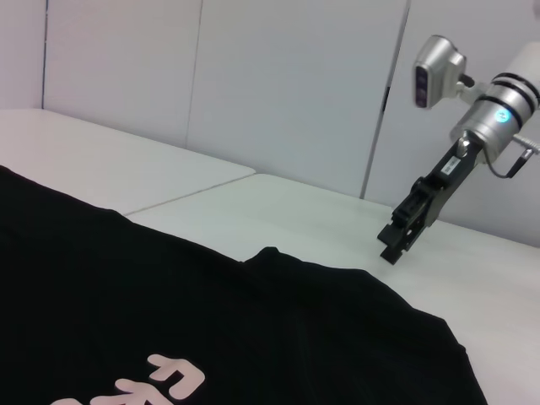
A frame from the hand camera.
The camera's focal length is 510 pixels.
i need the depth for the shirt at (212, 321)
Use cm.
approximately 42.0 cm
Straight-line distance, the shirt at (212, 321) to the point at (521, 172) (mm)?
approximately 567 mm
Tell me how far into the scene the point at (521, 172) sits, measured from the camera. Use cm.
approximately 77.0 cm
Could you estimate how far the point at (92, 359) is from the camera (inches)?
approximately 13.8 in
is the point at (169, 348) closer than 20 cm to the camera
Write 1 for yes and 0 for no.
0
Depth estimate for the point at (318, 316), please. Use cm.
approximately 45.1 cm
